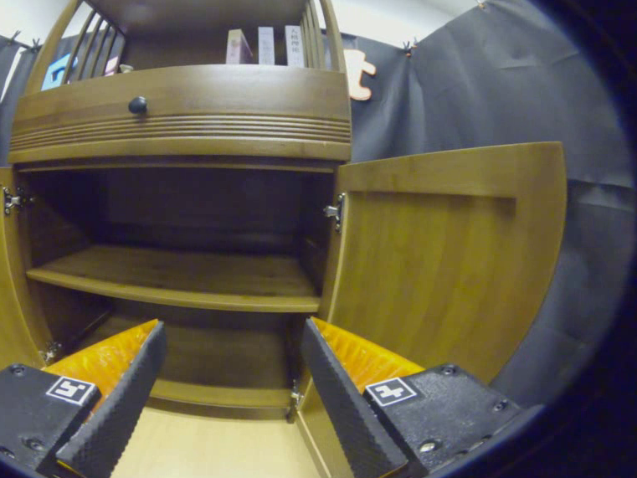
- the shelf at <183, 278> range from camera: 39.3 centimeters
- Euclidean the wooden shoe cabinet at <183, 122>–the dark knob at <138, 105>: 6.7 centimeters
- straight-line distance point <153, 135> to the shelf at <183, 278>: 26.2 centimeters
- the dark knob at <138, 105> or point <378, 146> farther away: point <378, 146>
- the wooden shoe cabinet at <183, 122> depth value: 26.3 centimeters
